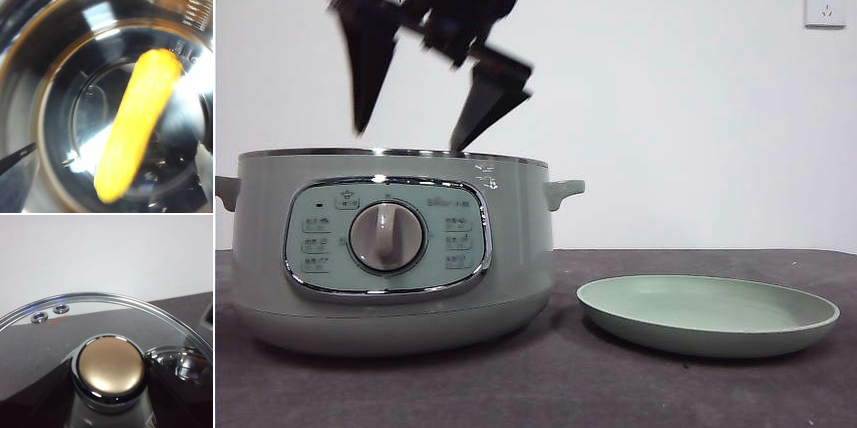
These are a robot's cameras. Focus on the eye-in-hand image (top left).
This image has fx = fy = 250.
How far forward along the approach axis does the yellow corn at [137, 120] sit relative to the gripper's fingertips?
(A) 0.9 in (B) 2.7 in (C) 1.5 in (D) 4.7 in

(B)

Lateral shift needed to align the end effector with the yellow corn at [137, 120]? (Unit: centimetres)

right 1.6 cm

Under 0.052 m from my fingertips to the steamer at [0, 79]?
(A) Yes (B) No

(B)

